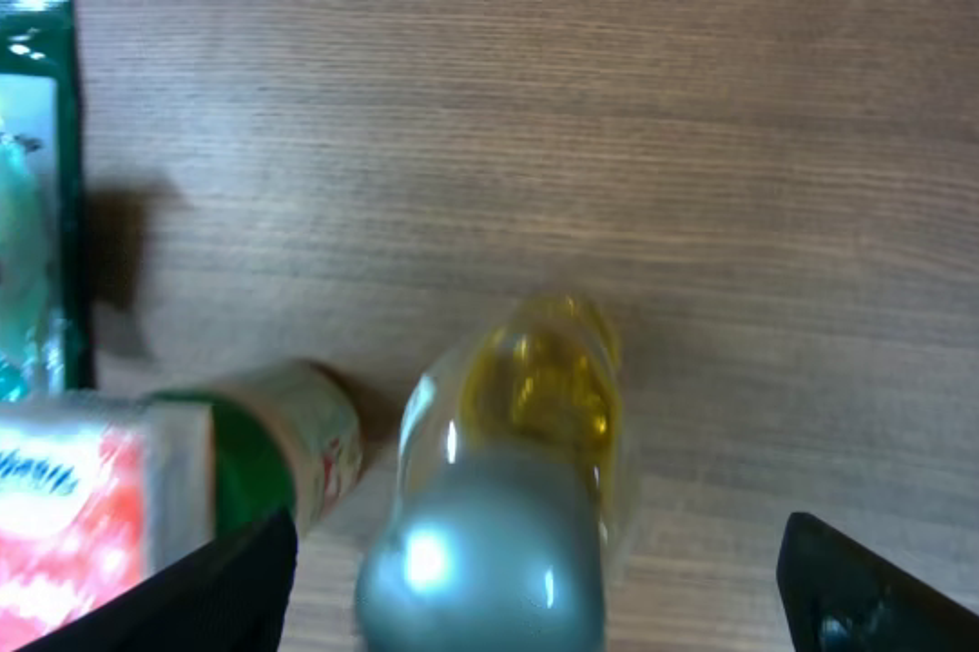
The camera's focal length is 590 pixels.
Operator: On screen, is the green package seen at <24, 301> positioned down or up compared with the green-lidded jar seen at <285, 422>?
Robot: up
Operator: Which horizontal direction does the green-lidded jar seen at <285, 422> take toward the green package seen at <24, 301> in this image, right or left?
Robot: left
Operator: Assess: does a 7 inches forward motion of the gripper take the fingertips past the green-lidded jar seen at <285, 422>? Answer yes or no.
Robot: yes
